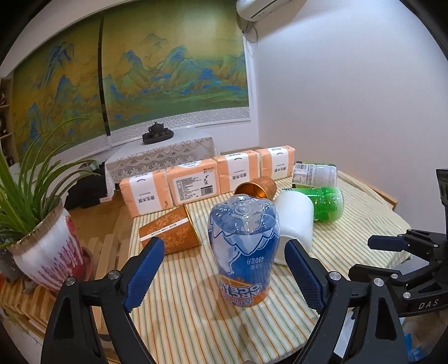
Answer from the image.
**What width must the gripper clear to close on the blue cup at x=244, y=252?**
The width of the blue cup at x=244, y=252 is 5.8 centimeters.

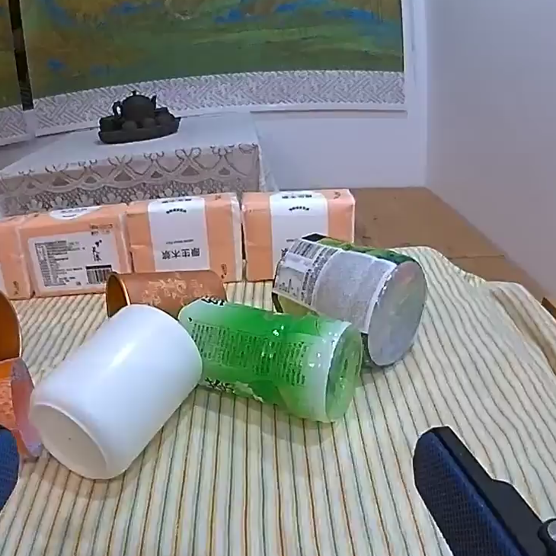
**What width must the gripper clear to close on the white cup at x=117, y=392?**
The width of the white cup at x=117, y=392 is 6.9 centimeters.

